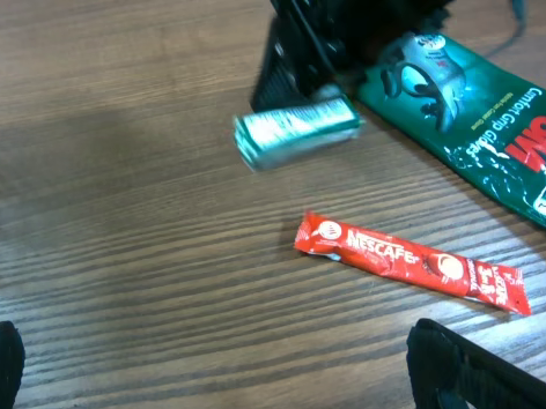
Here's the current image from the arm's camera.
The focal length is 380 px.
<question>how much left or right till im lined up with the green packet at <495, 125></question>
<answer>22.7 cm right</answer>
<question>How much approach distance remains between the fingertips and the green packet at <495, 125>?</question>
<answer>23.3 cm</answer>
